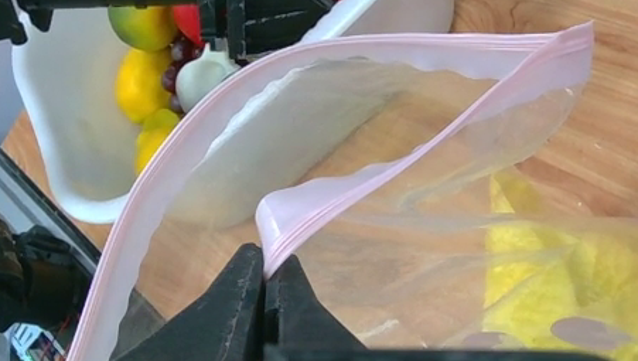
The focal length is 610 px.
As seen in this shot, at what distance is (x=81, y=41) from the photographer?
1.808 ft

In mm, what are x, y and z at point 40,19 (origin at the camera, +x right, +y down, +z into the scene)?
(-167, -96, 355)

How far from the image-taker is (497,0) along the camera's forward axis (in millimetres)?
475

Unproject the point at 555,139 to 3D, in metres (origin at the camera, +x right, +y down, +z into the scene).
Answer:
(0.161, -0.028, 0.423)

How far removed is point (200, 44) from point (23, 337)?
1.183ft

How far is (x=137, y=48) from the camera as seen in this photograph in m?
0.555

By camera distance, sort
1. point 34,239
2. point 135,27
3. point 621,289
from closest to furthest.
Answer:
point 621,289, point 135,27, point 34,239

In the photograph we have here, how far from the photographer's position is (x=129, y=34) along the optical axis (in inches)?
21.24

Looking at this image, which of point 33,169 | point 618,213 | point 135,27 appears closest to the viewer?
point 618,213

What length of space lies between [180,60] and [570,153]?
340 mm

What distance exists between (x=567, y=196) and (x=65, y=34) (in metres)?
0.439

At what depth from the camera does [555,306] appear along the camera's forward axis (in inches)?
13.73

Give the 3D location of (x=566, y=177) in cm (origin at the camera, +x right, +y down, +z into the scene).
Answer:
(16.5, -0.2, 41.1)

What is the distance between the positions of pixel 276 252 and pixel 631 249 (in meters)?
0.300

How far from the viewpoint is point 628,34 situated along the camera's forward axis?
1.380ft

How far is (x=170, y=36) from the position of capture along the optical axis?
0.551 meters

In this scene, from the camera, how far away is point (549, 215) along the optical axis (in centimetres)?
40.5

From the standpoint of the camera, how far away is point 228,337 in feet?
0.297

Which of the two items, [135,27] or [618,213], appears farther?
[135,27]

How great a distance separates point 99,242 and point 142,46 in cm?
20.4

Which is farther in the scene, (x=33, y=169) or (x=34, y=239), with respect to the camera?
(x=33, y=169)

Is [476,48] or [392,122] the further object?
[392,122]
